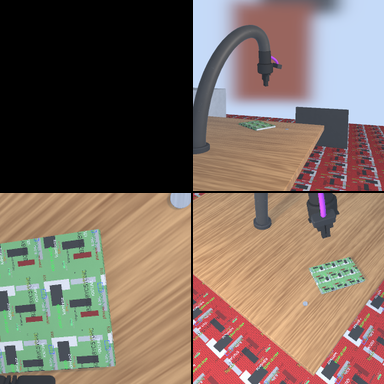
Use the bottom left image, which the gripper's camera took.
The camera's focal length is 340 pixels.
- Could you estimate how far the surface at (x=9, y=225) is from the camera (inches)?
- 13.9 in.
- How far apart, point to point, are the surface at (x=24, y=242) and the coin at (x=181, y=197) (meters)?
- 0.155 m.
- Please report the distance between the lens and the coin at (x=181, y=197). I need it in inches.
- 12.9 in.
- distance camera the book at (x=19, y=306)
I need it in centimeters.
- 34.8 cm.
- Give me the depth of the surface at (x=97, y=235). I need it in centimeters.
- 33.1 cm.
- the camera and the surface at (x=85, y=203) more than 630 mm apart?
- Nope.
